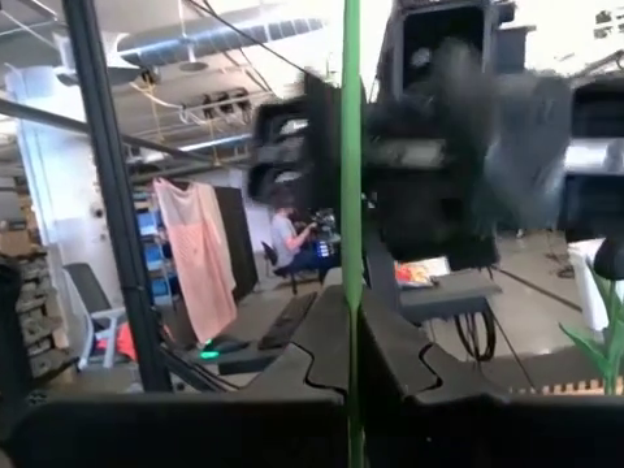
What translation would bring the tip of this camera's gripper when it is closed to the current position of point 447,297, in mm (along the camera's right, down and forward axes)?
(308, 129, 876)

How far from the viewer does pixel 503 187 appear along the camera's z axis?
154 mm

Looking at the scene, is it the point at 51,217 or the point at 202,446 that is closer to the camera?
the point at 202,446

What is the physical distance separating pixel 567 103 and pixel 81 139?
4172 mm

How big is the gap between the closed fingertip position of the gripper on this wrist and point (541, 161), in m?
0.097

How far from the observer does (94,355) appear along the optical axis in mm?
2679

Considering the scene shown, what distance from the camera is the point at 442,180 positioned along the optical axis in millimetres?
185

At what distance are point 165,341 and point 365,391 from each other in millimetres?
610

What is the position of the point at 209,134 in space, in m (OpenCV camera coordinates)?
(-1.251, -1.217, 5.137)

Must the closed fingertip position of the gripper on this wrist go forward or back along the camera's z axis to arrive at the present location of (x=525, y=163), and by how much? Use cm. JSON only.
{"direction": "forward", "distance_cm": 4.4}

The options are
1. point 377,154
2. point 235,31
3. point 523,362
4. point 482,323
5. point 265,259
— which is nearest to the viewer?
point 377,154

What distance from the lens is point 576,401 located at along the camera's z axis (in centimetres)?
3.5

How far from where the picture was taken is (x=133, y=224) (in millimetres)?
626

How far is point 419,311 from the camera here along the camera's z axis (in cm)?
98.0

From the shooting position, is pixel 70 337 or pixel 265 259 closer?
pixel 70 337

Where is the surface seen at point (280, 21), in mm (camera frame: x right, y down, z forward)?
(-251, -1663, 3280)

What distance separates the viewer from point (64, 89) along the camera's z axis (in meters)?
3.670

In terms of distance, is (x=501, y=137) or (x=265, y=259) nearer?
(x=501, y=137)

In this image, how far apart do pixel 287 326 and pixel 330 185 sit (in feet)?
3.270

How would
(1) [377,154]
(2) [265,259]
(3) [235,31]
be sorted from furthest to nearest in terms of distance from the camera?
(2) [265,259] → (3) [235,31] → (1) [377,154]

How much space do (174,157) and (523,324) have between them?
4.193 meters

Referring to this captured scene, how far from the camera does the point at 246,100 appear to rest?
16.866 feet

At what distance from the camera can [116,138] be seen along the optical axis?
2.041 ft

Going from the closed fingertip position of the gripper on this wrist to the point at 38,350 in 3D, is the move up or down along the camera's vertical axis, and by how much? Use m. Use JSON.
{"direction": "down", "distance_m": 0.996}

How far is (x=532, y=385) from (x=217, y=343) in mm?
2127

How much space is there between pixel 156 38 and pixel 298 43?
1.209 metres

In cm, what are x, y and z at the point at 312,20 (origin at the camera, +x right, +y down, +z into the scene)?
(0.4, -168.1, 329.8)
